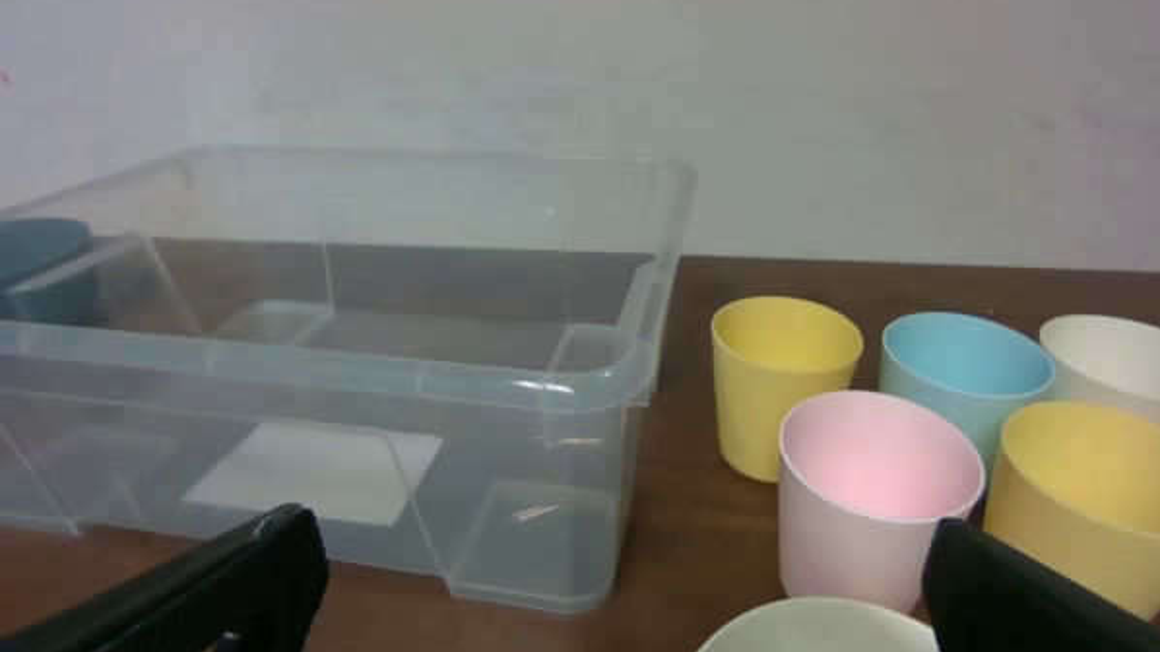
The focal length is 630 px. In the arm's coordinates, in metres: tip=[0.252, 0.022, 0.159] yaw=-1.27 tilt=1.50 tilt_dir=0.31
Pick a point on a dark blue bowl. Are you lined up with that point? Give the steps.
Dark blue bowl: at (41, 241)
Where the gripper would land if it went straight down: below the picture
Error right in the picture ≈ -0.330 m
Error up in the picture ≈ 0.266 m
Picture right, in the arm's axes = (cos(yaw), sin(yaw)) = (cos(-1.27), sin(-1.27)) = (0.296, -0.955)
Picture up, in the arm's axes = (-sin(yaw), cos(yaw)) = (0.955, 0.296)
Move = error right · picture right + error up · picture up = -0.330 · (0.296, -0.955) + 0.266 · (0.955, 0.296) = (0.156, 0.394) m
Target = tip + move = (0.252, 0.022) + (0.156, 0.394) = (0.408, 0.416) m
Distance to move = √(0.156² + 0.394²) = 0.424 m
Lined up (within 0.02 m)? 0.424 ≥ 0.02, so no
